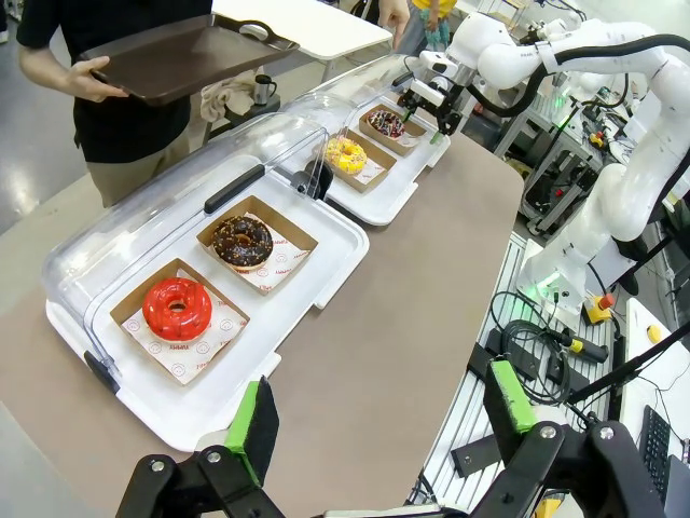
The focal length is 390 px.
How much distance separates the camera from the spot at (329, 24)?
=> 53.0 in
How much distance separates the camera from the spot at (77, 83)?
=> 18.2 in
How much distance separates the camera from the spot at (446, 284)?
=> 27.4 in
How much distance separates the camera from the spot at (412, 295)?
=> 25.8 in
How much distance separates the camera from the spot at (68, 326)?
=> 16.4 in
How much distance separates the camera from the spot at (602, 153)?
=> 78.6 in
